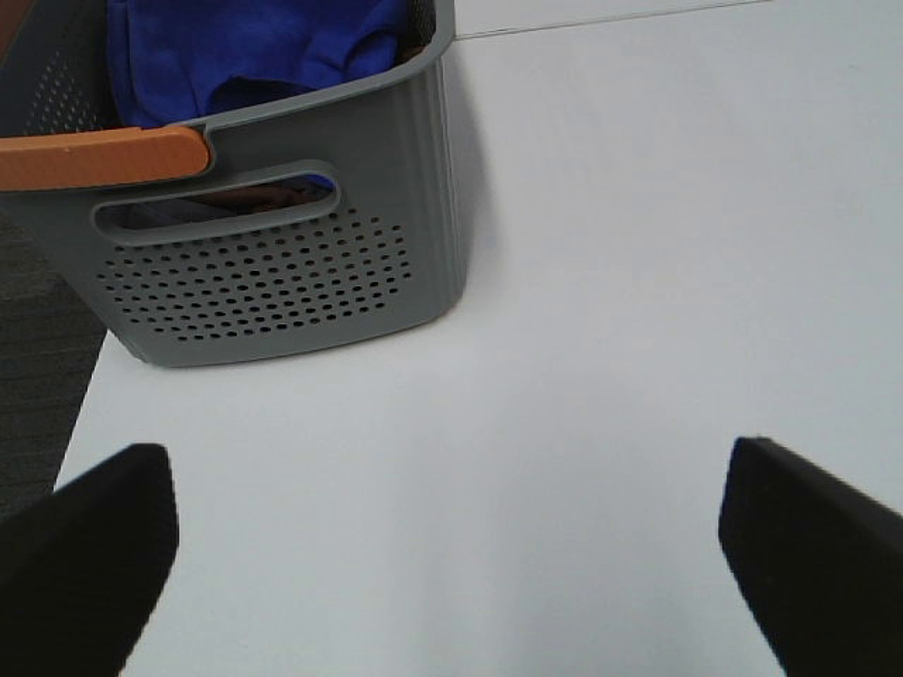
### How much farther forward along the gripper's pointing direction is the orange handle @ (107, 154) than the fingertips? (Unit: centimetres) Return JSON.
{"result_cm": 21.2}

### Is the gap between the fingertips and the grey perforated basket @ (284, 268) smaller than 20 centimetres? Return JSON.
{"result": false}

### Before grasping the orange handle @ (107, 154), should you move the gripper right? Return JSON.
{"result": false}

